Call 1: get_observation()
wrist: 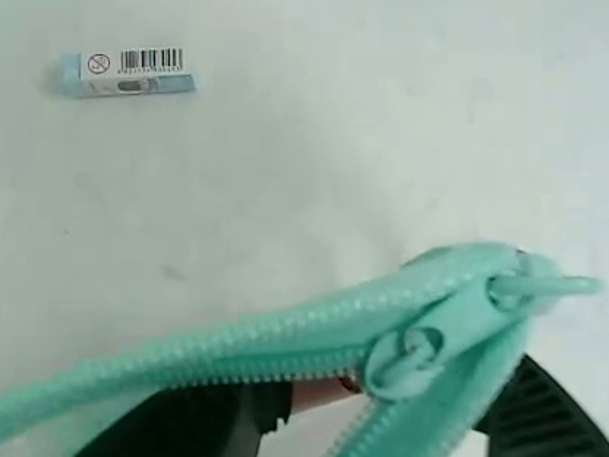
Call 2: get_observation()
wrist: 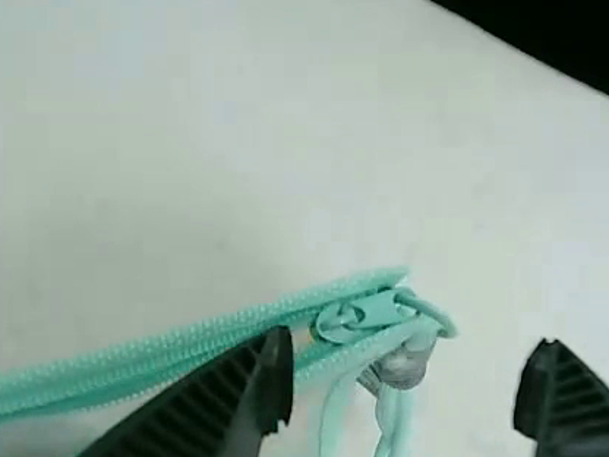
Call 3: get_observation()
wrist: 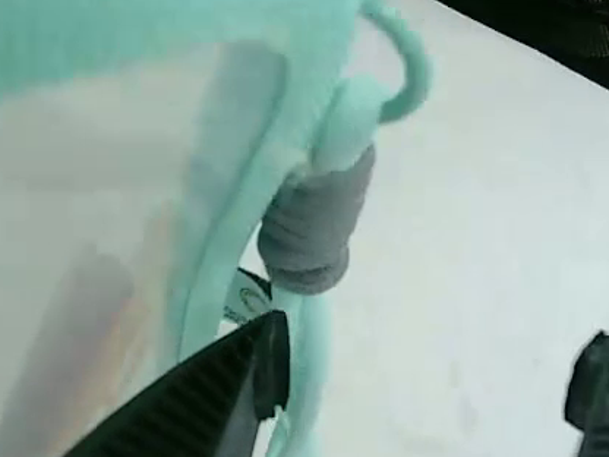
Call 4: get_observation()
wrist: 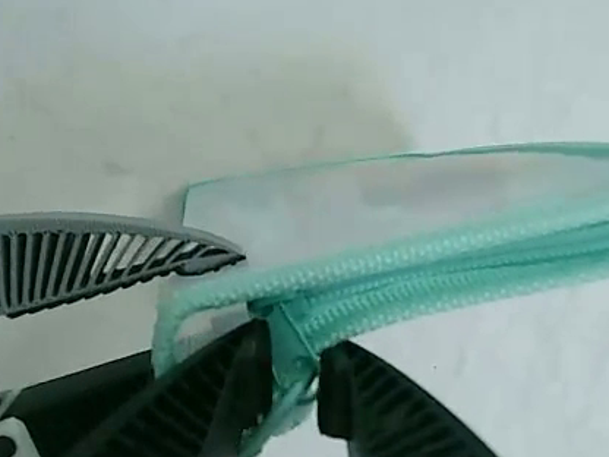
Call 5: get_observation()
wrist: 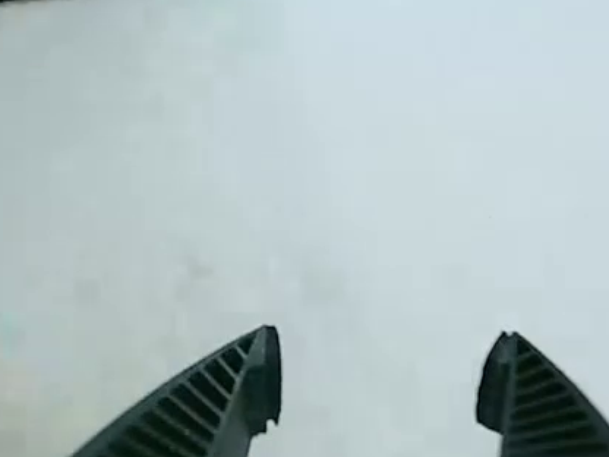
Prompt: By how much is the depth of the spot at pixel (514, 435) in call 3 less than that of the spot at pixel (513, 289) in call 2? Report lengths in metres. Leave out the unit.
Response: 0.121

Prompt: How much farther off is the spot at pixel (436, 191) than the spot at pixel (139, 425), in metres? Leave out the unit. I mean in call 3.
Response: 0.242

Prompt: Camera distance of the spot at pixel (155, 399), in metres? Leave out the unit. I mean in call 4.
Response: 0.105

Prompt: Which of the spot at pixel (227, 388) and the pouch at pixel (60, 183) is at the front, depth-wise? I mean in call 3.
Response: spot at pixel (227, 388)

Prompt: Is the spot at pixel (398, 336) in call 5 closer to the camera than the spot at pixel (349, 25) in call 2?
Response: yes

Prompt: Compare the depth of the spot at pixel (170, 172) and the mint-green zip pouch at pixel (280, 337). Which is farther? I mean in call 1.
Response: spot at pixel (170, 172)

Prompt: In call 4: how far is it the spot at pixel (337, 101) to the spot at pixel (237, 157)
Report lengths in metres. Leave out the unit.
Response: 0.060

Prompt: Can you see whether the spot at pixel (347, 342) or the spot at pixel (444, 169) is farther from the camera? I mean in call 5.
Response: spot at pixel (444, 169)

